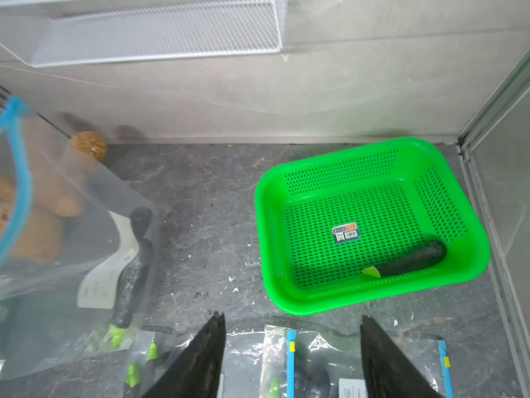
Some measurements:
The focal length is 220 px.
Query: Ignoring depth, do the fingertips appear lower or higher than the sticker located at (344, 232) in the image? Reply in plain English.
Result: In the image, the fingertips appear lower than the sticker located at (344, 232).
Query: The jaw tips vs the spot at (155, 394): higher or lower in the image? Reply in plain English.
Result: The jaw tips are higher in the image.
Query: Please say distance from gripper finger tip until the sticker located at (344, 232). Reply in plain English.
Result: Straight-line range from the fingertips to the sticker located at (344, 232): 15.7 inches.
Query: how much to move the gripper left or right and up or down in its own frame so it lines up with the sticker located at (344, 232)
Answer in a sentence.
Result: In the gripper frame, pointing the fingers straight at the sticker located at (344, 232) calls for a shift of 4.1 inches right and 7.3 inches down.
